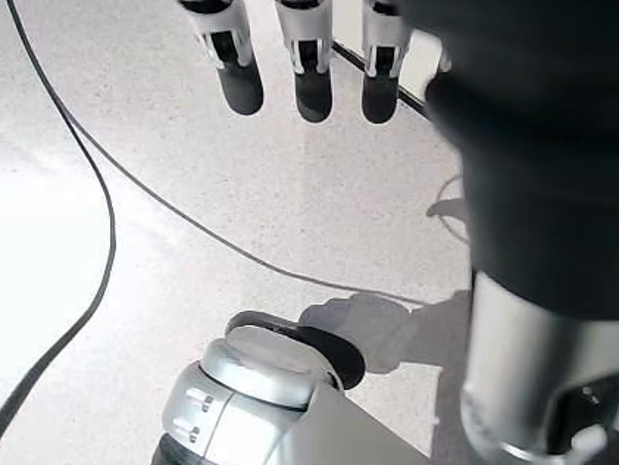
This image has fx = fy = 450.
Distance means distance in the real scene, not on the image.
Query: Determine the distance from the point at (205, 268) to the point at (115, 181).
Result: 16.8 cm
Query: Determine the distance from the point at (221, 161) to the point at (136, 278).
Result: 19.6 cm
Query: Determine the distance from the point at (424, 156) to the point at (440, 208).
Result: 8.0 cm
